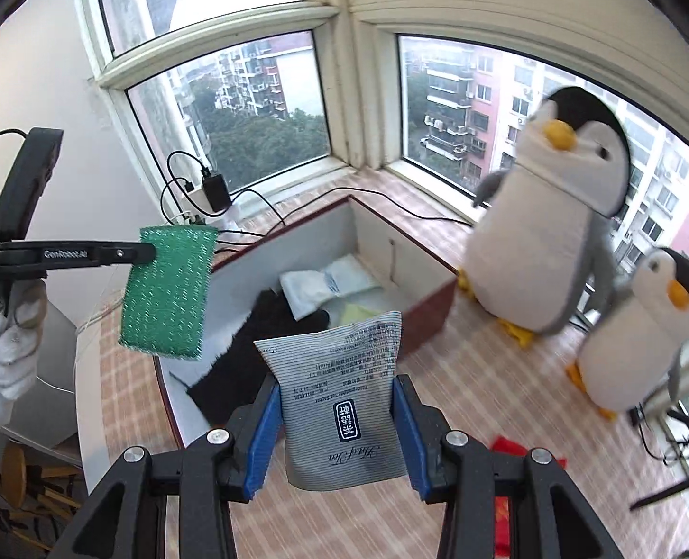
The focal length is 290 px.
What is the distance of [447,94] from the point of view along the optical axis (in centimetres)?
41.3

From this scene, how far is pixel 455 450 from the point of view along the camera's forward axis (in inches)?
2.53

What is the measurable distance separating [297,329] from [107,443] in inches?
13.57

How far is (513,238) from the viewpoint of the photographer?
280mm

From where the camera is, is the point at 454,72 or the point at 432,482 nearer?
the point at 432,482

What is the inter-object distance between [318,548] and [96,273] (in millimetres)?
560

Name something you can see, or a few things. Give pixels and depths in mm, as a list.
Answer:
- grey packet (343, 404): 106 mm

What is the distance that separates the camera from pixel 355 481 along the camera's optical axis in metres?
0.099

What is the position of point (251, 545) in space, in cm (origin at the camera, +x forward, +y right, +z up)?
(19.7, -9.6, -27.4)

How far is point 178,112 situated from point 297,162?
0.932 ft

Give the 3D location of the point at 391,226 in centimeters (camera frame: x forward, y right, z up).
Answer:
(33.5, 5.5, 6.2)

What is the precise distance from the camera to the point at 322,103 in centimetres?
54.2

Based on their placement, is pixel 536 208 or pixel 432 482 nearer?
pixel 432 482

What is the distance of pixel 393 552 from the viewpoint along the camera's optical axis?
188mm

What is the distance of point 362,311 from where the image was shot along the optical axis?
0.366m

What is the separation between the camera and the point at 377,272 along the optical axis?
420mm

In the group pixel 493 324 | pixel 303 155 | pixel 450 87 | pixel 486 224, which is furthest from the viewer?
pixel 303 155

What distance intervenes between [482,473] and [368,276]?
14.05 inches
